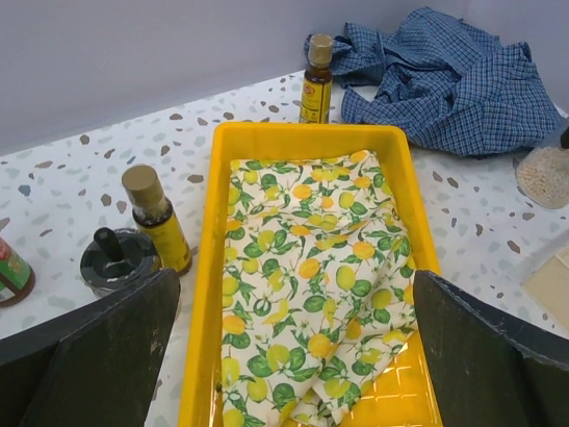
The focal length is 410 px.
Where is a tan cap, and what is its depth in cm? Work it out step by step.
Location: (140, 182)
Endpoints: (134, 166), (150, 204)
Size in pixels = sqrt((150 - 134)^2 + (204 - 166)^2) = 41 px
Real size ≈ 3.5 cm
Depth = focal length * real size / size in pixels = 410 * 3.5 / 41 = 35.0 cm
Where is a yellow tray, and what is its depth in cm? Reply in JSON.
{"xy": [397, 412], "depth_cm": 38.8}
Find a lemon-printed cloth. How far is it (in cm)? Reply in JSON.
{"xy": [318, 314], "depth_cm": 38.8}
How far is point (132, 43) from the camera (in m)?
0.55
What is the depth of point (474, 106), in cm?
54.3
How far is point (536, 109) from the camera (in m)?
0.57
